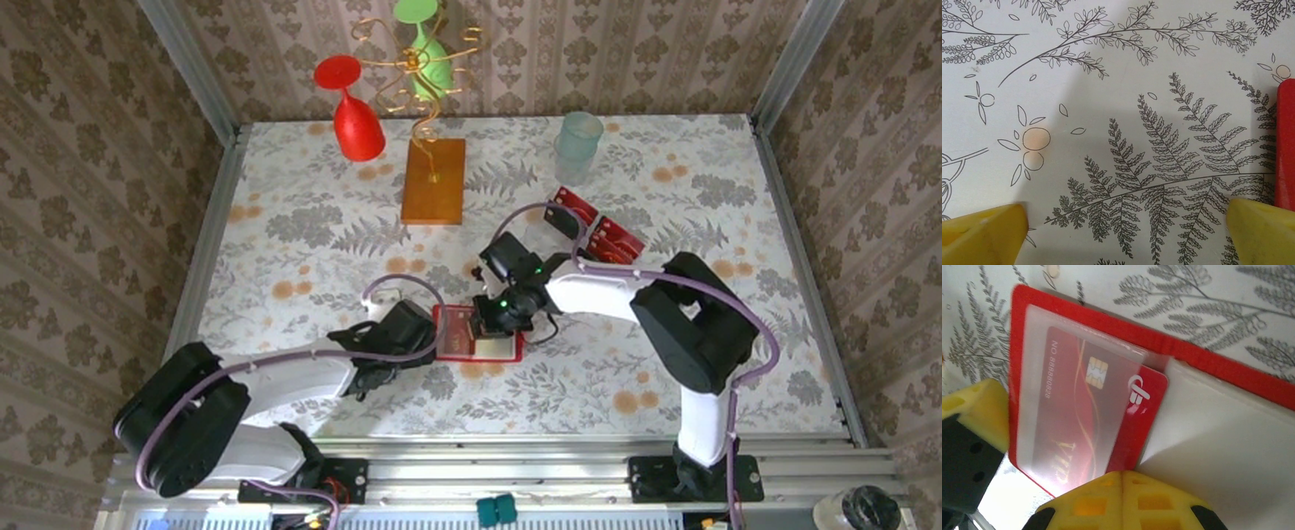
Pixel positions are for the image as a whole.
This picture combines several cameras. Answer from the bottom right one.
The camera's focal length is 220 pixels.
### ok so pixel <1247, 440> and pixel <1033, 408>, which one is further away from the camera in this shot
pixel <1033, 408>

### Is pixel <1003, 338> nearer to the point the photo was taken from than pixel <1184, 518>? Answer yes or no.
no

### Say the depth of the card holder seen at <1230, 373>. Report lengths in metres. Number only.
0.067

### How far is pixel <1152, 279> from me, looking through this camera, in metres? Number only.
0.074

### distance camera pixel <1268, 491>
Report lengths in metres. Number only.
0.069

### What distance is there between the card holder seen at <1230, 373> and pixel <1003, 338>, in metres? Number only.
0.122

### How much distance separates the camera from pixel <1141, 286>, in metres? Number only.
0.076

